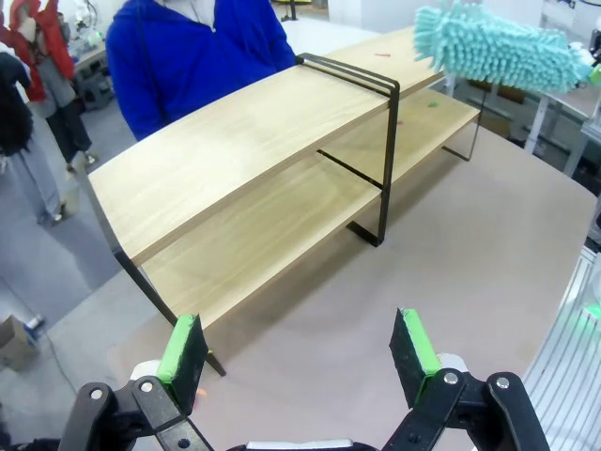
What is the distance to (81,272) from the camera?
171.3cm

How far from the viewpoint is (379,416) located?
486mm

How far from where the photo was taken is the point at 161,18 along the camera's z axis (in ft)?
2.032

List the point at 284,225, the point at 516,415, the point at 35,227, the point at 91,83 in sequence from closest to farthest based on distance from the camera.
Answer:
the point at 516,415, the point at 284,225, the point at 35,227, the point at 91,83

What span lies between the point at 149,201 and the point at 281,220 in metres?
0.249

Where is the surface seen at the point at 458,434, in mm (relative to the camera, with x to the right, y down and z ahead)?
(258, 332, 443)

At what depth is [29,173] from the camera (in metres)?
1.749

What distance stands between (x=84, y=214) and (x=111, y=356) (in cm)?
186.9

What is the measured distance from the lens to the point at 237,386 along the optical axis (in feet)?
1.779

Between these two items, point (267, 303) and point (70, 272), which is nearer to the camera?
point (267, 303)

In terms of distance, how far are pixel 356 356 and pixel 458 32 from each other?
20.77 inches

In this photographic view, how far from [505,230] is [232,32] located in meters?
0.811

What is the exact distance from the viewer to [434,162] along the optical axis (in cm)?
86.8

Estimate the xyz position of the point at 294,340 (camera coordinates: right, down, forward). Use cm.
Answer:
(-1.0, 19.8, 59.1)

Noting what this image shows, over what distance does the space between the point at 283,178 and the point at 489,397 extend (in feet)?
1.895

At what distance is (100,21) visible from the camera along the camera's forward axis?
112.30 inches

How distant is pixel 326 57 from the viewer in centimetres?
55.8

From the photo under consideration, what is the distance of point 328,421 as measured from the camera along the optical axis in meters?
0.491

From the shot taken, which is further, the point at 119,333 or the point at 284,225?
the point at 119,333

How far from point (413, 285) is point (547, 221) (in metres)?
0.424

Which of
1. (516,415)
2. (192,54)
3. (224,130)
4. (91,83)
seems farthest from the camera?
(91,83)

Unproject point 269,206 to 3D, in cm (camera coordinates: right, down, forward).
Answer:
(-5.4, -4.2, 59.0)

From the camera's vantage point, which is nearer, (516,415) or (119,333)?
(516,415)
